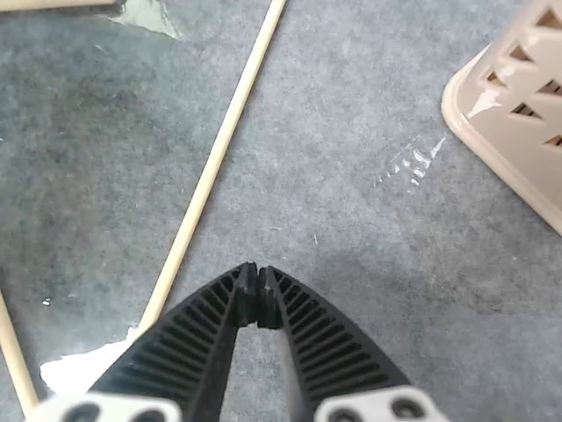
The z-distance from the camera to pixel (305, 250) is 165 mm.
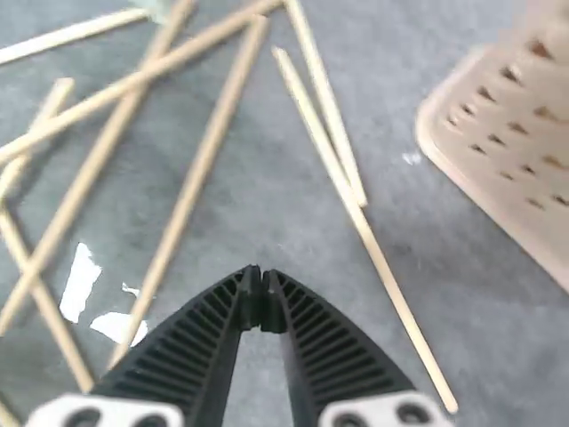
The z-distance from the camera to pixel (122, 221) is 205 mm.
